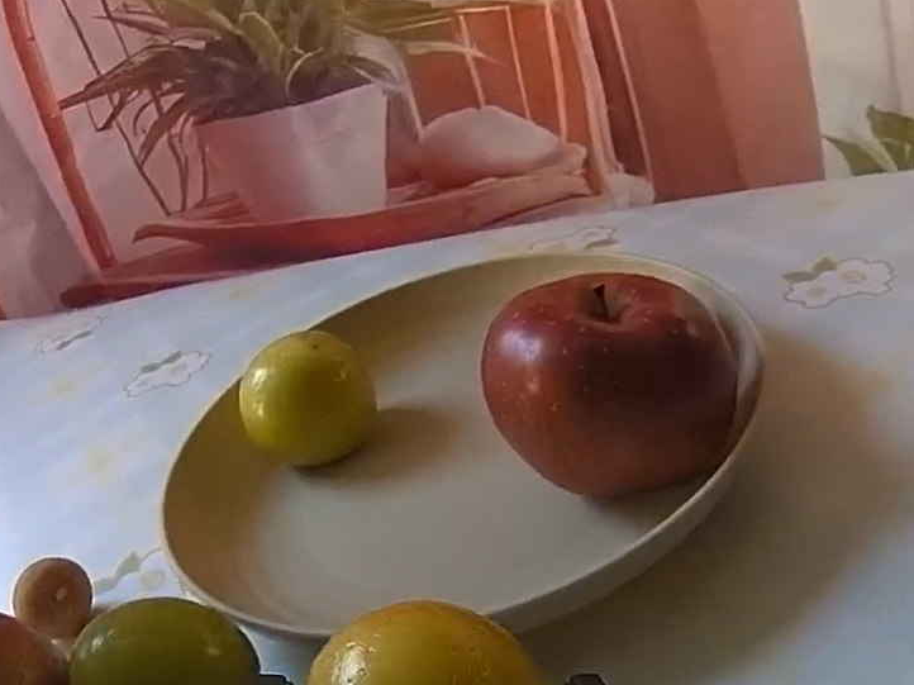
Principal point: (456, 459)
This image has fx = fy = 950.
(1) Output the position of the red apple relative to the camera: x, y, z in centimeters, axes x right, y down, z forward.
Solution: (4.4, -2.4, 23.2)
